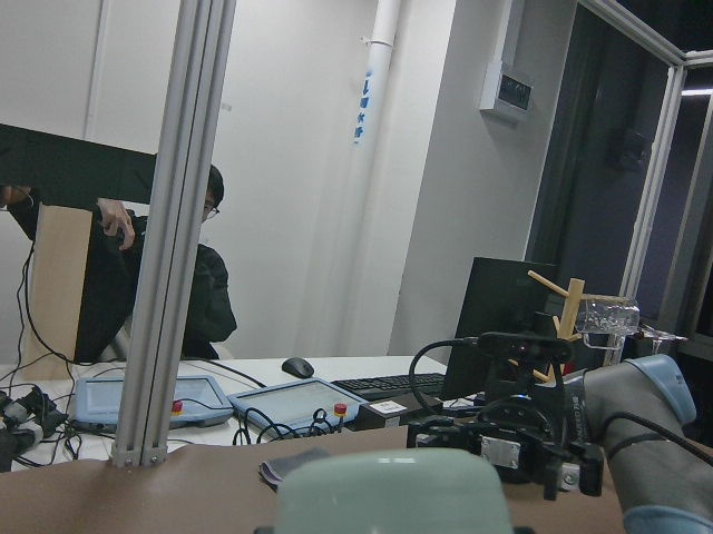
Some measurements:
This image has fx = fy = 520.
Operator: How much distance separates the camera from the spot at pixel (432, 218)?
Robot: 261.1 cm
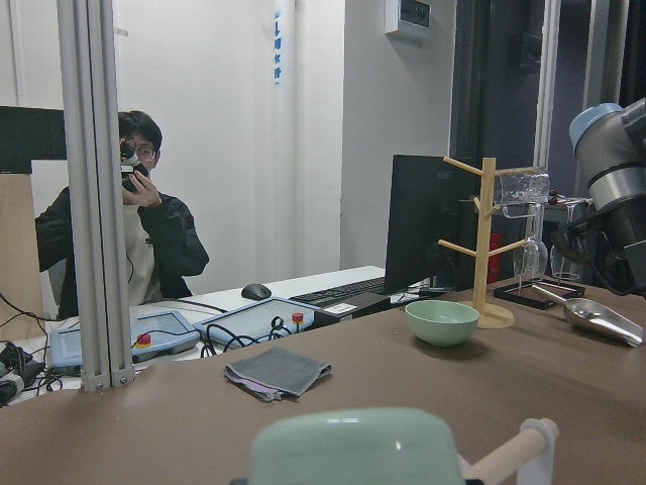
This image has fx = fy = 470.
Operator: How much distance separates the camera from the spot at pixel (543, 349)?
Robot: 85.0 cm
